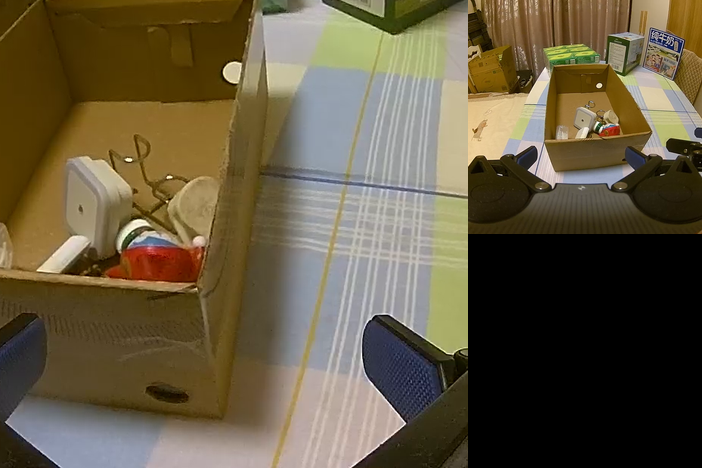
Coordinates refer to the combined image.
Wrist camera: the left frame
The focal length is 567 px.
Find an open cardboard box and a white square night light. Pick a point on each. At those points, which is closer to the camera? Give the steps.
Open cardboard box: at (86, 330), depth ≈ 26.5 cm
White square night light: at (93, 202), depth ≈ 39.4 cm
Comparison: 26.5 < 39.4
Closer to the camera: open cardboard box
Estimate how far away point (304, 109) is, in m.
0.537
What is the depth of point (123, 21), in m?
0.512
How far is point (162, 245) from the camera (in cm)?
35.0
